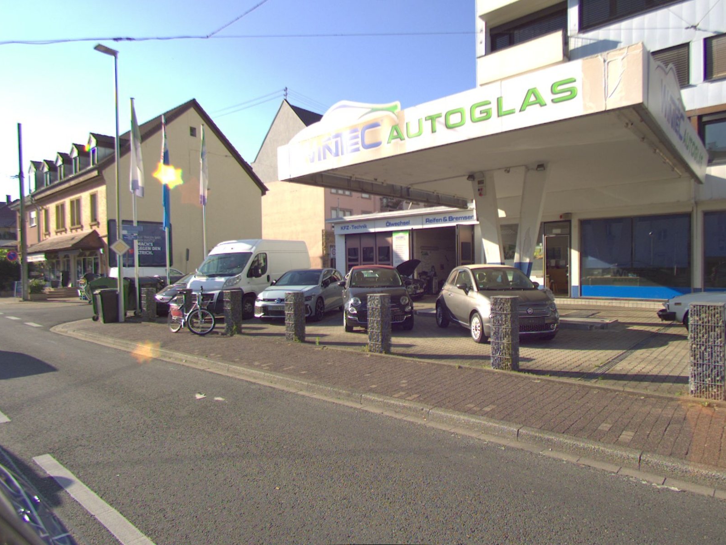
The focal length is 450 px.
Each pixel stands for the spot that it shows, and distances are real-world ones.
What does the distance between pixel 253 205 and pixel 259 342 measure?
91.3ft

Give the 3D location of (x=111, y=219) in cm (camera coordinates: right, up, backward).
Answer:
(-1522, 315, -2827)

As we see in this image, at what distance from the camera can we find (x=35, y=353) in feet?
32.1

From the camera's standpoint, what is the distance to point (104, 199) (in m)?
28.2

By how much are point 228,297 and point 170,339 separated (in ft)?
5.23

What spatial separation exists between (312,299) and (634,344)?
25.0ft

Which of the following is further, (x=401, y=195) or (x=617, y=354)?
(x=401, y=195)

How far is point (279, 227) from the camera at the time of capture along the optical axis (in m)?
45.7

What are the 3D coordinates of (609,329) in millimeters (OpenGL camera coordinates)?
(5507, -1243, -9872)

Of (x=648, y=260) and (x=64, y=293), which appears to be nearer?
(x=648, y=260)

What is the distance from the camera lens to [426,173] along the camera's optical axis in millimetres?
12385

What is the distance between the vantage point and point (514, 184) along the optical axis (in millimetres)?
14371

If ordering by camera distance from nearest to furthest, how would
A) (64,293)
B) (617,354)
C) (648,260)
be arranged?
1. (617,354)
2. (648,260)
3. (64,293)

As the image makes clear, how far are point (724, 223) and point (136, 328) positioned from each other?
17699 mm

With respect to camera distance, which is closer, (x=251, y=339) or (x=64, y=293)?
(x=251, y=339)

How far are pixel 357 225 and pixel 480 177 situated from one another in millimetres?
12391

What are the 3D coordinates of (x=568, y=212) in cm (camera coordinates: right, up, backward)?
(750, 211, -1616)

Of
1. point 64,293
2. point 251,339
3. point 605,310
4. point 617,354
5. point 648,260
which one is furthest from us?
point 64,293

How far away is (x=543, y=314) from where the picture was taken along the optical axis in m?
8.17

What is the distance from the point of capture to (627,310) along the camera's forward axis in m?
13.7

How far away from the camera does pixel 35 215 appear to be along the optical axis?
38747mm

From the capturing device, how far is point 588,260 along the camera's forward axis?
52.3 ft

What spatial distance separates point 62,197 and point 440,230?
27525 mm
